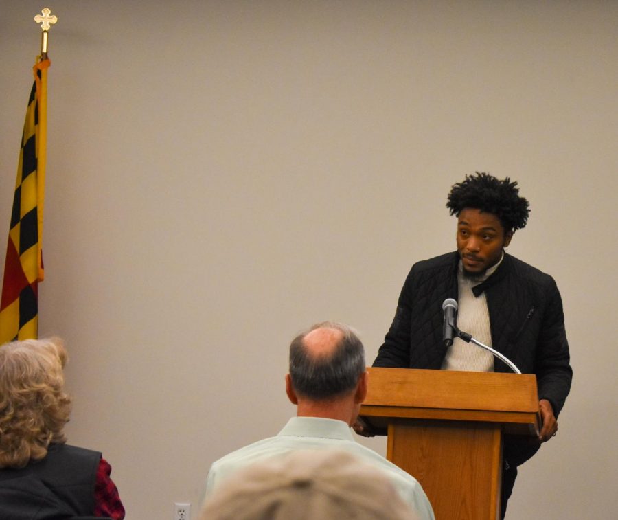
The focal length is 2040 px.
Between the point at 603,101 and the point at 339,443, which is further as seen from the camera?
the point at 603,101

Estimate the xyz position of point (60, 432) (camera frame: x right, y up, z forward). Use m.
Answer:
(-0.61, -0.42, 5.02)

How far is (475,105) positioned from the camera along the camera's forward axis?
10937 millimetres

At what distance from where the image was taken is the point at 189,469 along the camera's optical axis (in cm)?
1100

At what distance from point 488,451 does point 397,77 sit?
5265mm

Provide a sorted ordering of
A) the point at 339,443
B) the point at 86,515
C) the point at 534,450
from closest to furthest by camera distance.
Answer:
the point at 339,443 < the point at 86,515 < the point at 534,450

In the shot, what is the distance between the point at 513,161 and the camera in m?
10.8

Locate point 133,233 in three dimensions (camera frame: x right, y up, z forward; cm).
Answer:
(-97, 14, 1131)

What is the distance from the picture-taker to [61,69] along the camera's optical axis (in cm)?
1152

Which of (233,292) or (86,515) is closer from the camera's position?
(86,515)

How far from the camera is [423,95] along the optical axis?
11.0m

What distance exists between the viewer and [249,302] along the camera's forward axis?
437 inches

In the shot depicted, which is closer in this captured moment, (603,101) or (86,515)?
(86,515)

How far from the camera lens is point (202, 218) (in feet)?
36.9

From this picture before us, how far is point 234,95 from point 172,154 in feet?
1.57

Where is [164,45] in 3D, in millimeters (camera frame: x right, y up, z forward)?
(-812, 1203, 11445)

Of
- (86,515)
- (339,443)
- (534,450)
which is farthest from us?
(534,450)

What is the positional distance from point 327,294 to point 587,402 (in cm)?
152

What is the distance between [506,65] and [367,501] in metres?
8.50

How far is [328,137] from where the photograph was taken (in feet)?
36.5

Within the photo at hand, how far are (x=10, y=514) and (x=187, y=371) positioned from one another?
253 inches

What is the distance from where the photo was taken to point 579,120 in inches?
424

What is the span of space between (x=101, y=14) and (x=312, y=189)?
162cm
